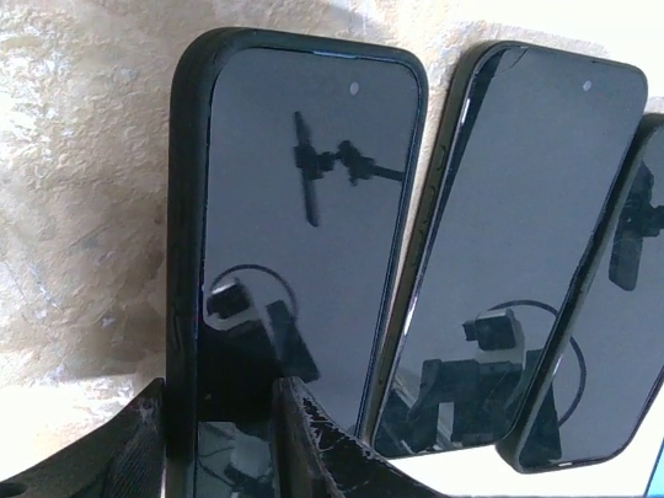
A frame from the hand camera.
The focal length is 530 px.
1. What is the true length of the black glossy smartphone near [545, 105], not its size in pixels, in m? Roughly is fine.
0.14
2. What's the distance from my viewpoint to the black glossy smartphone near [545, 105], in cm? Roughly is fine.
16
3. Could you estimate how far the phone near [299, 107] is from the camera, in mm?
126
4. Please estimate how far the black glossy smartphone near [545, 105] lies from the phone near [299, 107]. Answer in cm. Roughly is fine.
8
